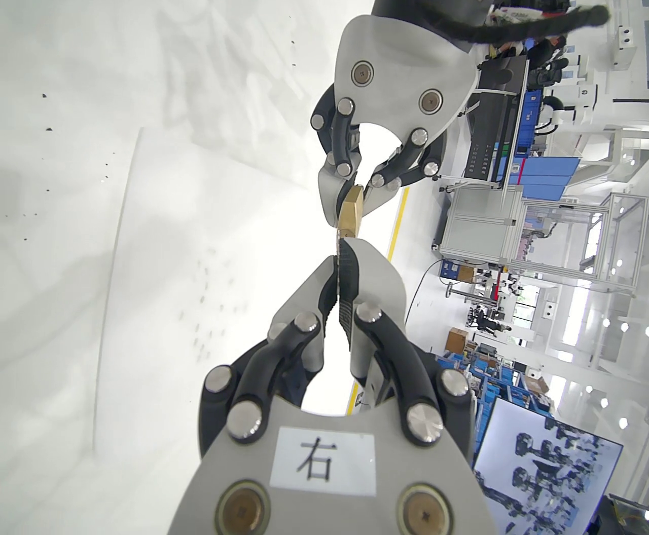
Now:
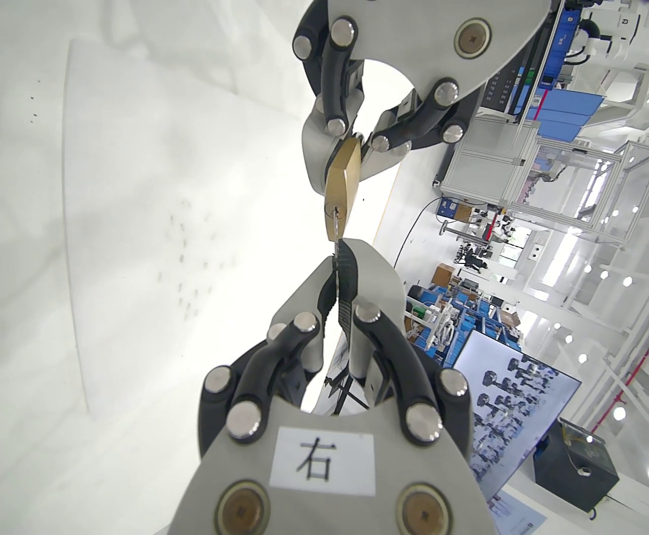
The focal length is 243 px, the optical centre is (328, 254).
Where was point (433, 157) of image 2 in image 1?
[428, 223]
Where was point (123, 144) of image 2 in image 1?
[169, 202]
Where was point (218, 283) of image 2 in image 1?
[231, 327]
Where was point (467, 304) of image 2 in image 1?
[488, 371]
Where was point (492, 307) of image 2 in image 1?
[515, 374]
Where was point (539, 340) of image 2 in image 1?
[573, 407]
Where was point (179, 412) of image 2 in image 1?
[180, 472]
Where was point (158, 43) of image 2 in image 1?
[203, 132]
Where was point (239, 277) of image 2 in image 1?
[251, 322]
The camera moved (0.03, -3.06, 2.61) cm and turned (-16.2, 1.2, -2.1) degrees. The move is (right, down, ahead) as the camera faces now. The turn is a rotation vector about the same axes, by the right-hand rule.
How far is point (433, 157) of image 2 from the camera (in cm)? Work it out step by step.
Match in image 1: (428, 223)
Lens distortion: small
With the camera's turn undone = (428, 223) rotated by (16.2, -1.2, 2.1) degrees = (432, 153)
Parallax in y = 153 - 157 = -4 px, too small to triangulate
Estimated depth ≈ 270.2 cm
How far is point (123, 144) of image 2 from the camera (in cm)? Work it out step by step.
Match in image 1: (169, 202)
Lens distortion: too large to triangulate
Estimated depth ≈ 15.5 cm
